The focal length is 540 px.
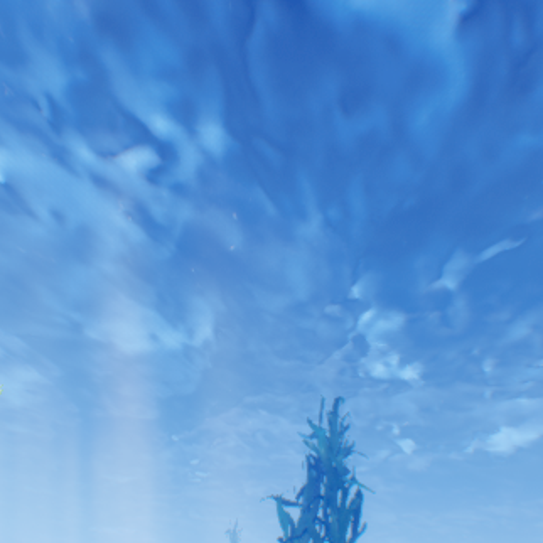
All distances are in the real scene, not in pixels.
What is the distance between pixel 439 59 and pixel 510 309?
7379 millimetres

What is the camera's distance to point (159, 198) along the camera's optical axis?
12979mm

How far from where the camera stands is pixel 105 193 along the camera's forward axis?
42.8ft

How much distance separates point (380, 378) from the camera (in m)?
18.2

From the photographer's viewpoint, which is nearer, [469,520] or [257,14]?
[257,14]

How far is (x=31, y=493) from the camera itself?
38650 millimetres

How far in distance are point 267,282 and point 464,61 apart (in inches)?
280

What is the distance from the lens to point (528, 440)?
804 inches

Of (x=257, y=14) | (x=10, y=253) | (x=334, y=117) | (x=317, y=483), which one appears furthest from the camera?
(x=10, y=253)

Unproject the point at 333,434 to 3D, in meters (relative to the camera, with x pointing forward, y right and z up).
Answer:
(8.89, 1.02, -2.78)

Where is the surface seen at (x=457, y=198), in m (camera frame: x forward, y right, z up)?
(12.00, 3.85, 1.42)

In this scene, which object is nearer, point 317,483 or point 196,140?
point 317,483

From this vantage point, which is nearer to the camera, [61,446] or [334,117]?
[334,117]

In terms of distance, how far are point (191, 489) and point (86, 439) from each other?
833cm

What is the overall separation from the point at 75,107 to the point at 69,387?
562 inches

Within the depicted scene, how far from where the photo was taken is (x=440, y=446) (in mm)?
21811

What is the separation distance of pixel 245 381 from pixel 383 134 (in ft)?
37.1

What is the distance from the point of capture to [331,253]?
13.8m

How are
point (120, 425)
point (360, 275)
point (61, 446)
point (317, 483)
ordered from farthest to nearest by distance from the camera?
1. point (61, 446)
2. point (120, 425)
3. point (360, 275)
4. point (317, 483)

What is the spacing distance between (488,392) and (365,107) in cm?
1151

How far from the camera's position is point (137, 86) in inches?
426

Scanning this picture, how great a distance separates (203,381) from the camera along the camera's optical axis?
65.8ft

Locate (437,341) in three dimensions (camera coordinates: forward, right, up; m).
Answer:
(16.11, 4.83, -2.16)
